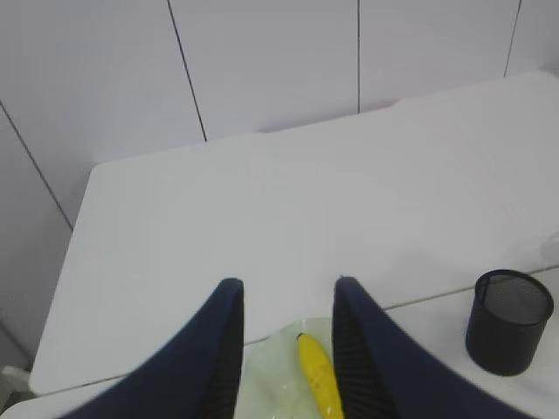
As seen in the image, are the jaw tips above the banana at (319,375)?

Yes

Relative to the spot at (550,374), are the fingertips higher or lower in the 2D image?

Higher

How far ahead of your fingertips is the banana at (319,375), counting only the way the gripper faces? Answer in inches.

11.9 inches

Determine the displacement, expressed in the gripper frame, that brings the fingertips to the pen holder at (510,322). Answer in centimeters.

24.6 centimeters right, 22.7 centimeters down, 29.2 centimeters forward

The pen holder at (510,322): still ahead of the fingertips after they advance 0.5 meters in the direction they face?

No

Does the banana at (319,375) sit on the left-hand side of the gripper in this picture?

No

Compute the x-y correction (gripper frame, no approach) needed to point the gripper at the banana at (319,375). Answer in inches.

1.6 inches right, 12.4 inches down

